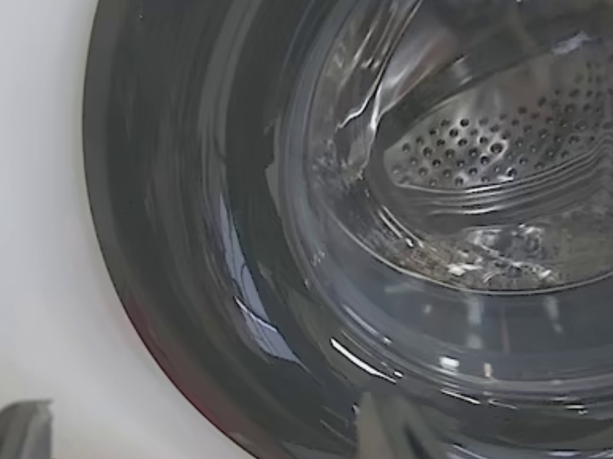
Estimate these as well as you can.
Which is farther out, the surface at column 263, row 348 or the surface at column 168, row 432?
Looks like the surface at column 168, row 432.
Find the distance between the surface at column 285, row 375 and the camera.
Depth: 520mm.
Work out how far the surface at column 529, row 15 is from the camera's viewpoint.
Somewhere near 448mm.
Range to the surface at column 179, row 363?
Depth: 521mm.
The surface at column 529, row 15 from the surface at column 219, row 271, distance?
Around 226mm, point to point.
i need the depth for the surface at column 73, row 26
469mm or so.
